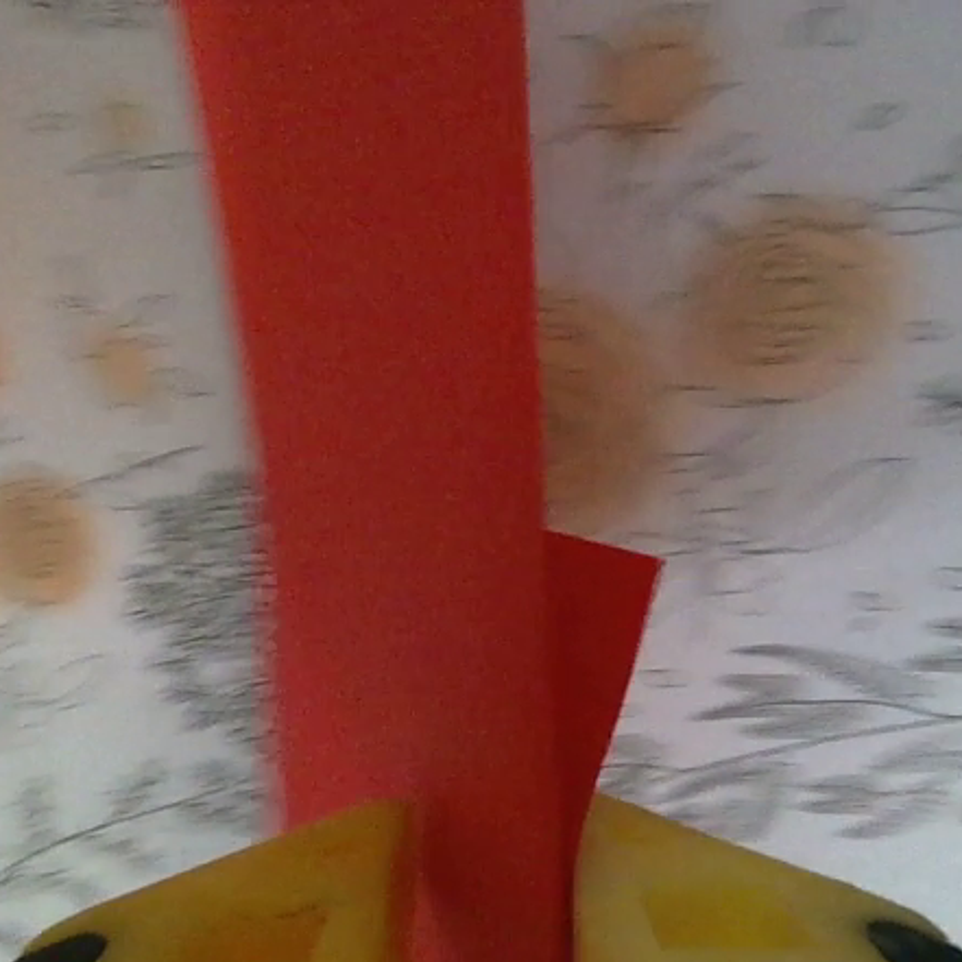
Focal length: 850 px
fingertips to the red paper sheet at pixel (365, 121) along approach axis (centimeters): 7.4
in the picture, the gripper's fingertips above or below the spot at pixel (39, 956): above
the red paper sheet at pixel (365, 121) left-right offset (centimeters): 1.8 to the left
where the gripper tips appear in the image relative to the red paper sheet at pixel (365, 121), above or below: below
